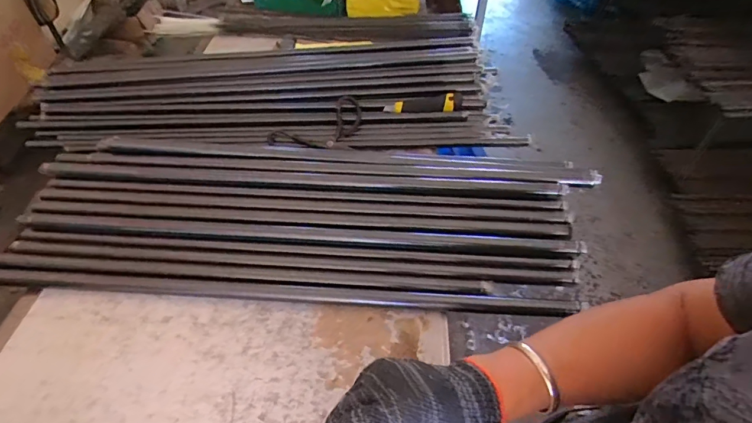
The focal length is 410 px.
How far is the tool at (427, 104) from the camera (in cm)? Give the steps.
Edges: (385, 106), (462, 103)
Real span across the view: about 16.1 cm
Span in pixels = sqrt((462 - 385)^2 + (106 - 103)^2) = 77 px
Distance = focal length * real span / span in pixels = 410 * 16.1 / 77 = 85.7 cm
